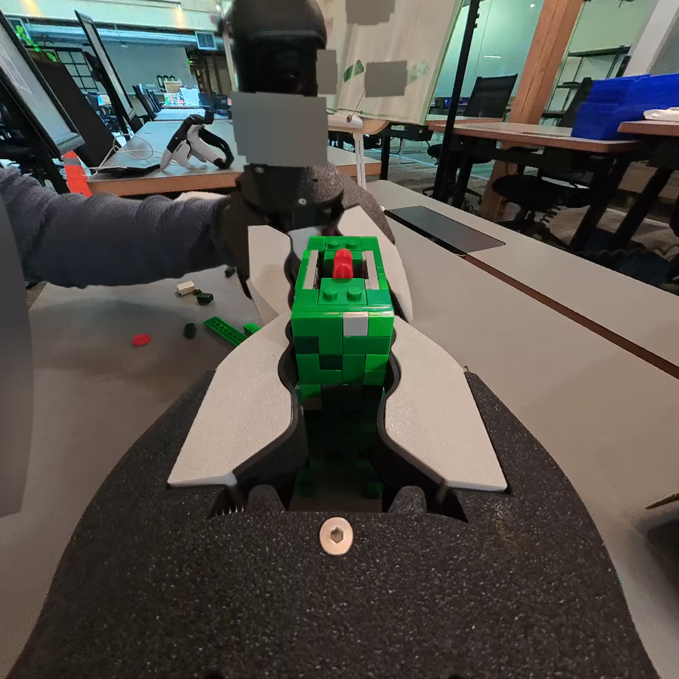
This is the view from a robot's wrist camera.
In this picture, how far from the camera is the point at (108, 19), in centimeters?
443.5 centimeters
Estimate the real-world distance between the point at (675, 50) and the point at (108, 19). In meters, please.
7.184 meters
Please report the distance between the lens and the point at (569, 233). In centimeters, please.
234.9 centimeters
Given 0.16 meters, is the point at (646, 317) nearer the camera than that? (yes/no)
no
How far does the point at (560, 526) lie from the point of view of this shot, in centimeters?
5.5 centimeters
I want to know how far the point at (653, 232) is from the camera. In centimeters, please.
245.3 centimeters
